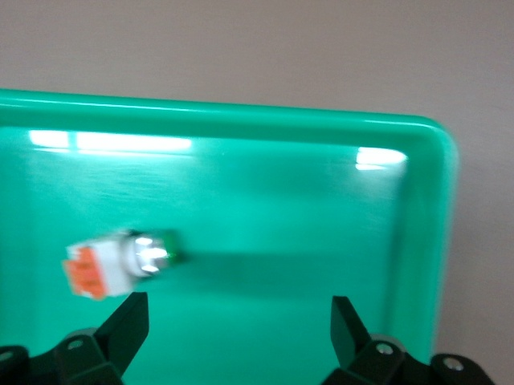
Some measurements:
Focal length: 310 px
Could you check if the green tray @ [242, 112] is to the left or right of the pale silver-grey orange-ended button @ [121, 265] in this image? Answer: Right.
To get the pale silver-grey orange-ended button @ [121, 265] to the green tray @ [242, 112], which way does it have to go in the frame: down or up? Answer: Up.
